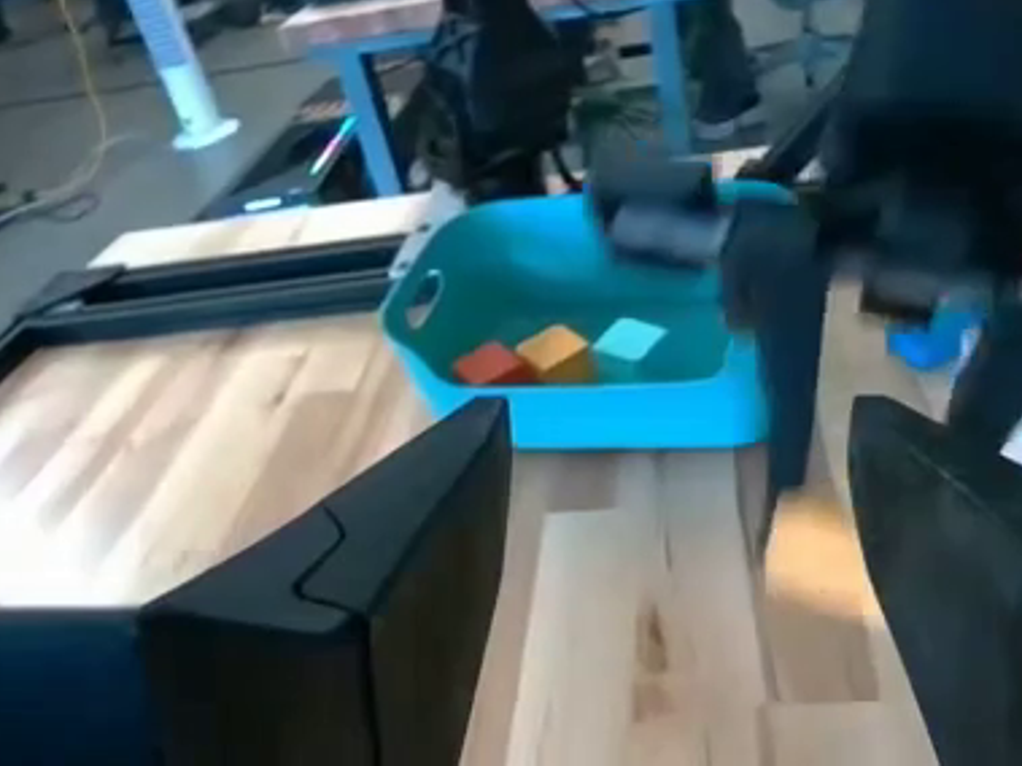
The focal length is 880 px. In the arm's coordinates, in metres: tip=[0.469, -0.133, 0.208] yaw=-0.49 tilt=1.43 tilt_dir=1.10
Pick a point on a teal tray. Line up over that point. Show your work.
Teal tray: at (581, 360)
Going straight down, the gripper lands: below the picture
Offset right in the picture ≈ -0.054 m
Offset up in the picture ≈ 0.300 m
Picture right, in the arm's axes = (cos(yaw), sin(yaw)) = (cos(-0.49), sin(-0.49)) = (0.882, -0.471)
Picture up, in the arm's axes = (-sin(yaw), cos(yaw)) = (0.471, 0.882)
Move = offset right · picture right + offset up · picture up = -0.054 · (0.882, -0.471) + 0.300 · (0.471, 0.882) = (0.094, 0.290) m
New position = tip + move = (0.469, -0.133) + (0.094, 0.290) = (0.563, 0.157) m
Distance to move = √(0.094² + 0.290²) = 0.305 m
Lined up to begin with (within 0.02 m)? 0.305 ≥ 0.02, so no
